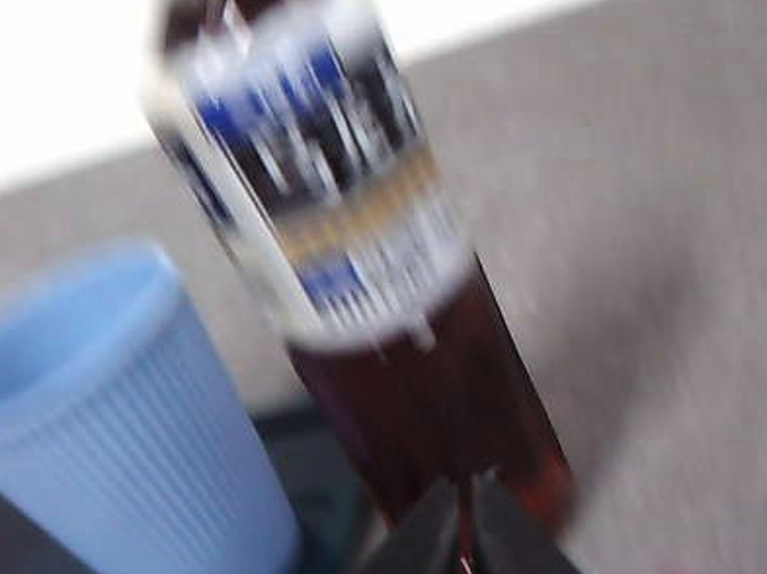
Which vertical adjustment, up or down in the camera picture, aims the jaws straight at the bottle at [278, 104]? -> It's up.
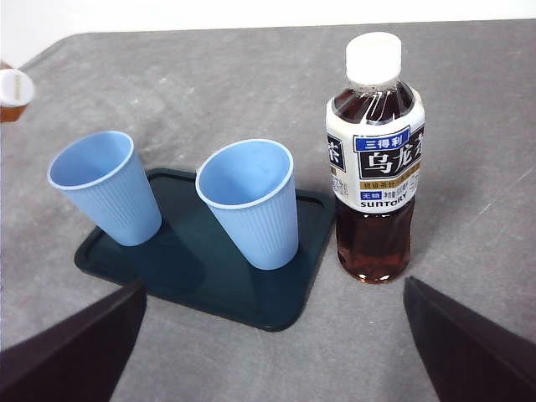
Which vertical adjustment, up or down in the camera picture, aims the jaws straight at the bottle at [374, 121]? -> It's up.
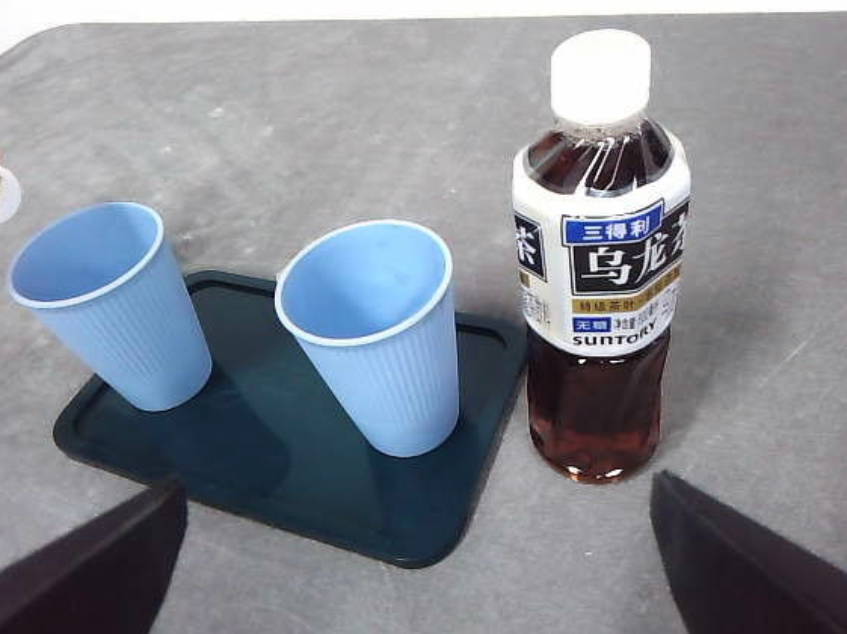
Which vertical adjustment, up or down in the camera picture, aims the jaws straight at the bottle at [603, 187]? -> It's up.
